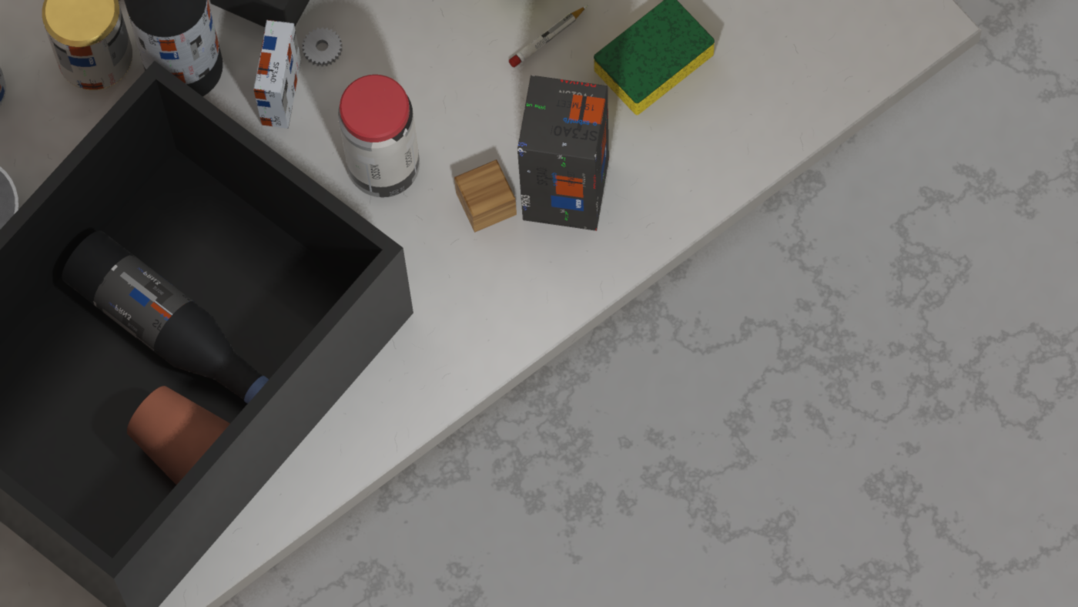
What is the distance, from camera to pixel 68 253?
3.599 metres

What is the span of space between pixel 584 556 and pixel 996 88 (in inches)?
29.19

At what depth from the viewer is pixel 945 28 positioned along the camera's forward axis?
3693mm

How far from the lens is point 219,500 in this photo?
3.458 meters

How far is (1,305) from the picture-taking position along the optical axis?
3.539 metres

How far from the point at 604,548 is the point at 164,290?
33.26 inches

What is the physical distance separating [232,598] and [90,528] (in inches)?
27.52

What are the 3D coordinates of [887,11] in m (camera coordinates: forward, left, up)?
(3.701, -0.340, 0.285)

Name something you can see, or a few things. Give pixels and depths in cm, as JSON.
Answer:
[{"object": "cube", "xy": [485, 196], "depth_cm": 359.5}, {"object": "sponge", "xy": [654, 55], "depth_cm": 365.3}]

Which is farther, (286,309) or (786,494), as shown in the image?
(786,494)

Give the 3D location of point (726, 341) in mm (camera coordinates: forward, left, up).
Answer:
(4309, -213, -43)

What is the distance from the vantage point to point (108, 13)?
360.0 centimetres

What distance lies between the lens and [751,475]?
13.951 feet

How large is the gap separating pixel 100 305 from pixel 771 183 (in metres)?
0.651

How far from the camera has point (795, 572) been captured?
13.816ft

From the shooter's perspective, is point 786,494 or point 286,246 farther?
point 786,494

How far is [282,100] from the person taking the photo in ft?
11.840
